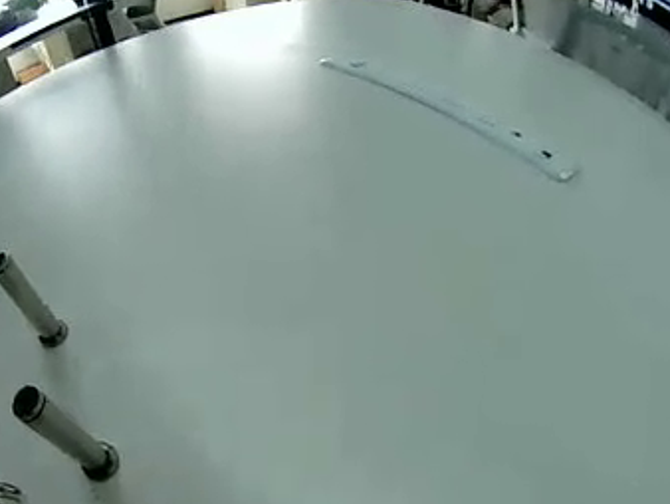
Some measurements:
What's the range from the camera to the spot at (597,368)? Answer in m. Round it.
0.19 meters
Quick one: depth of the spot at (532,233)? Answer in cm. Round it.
26 centimeters
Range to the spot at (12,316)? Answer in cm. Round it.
19 centimeters
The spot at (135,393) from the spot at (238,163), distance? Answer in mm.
182 millimeters
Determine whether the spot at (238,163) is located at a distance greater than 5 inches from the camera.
Yes
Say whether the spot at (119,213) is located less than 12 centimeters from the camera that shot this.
No
